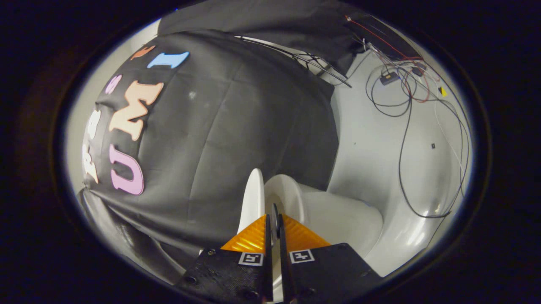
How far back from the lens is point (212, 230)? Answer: Roughly 20.2 inches
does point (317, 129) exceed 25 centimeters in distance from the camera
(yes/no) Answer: Yes
